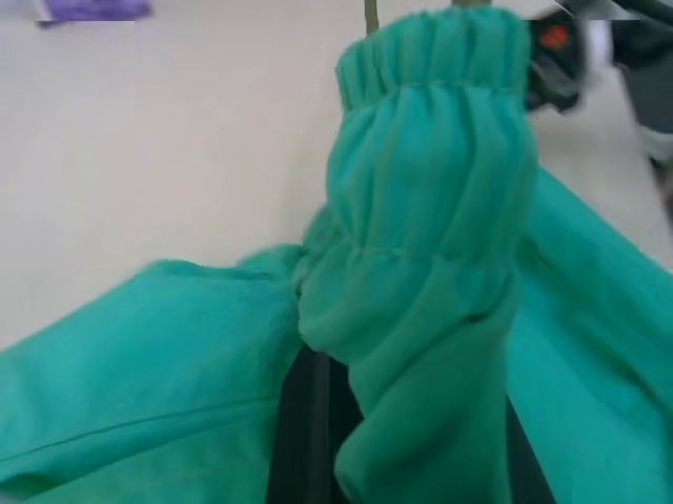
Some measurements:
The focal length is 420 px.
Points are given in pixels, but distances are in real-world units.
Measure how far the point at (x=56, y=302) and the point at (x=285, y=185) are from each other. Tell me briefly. Straight-line distance, the point at (x=56, y=302) to the point at (x=285, y=185): 0.164m.
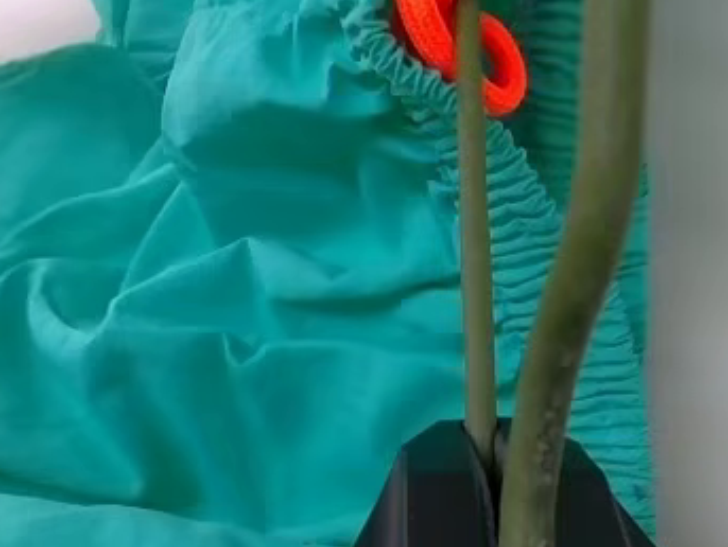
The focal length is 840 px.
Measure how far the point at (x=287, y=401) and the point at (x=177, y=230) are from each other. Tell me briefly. Straight-line distance, the point at (x=287, y=401) to the point at (x=177, y=230): 0.058m.
